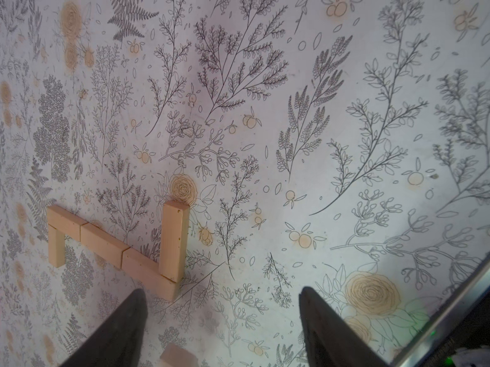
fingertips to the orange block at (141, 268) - 9 inches.
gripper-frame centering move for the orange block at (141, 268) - 4 inches left, 5 inches down.
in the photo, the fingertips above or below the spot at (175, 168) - Below.
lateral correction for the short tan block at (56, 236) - Left.
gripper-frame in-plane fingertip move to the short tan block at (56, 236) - 11 inches left, 6 inches down.
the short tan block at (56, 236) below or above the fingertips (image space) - Above.
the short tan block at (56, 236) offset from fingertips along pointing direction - 9 inches.
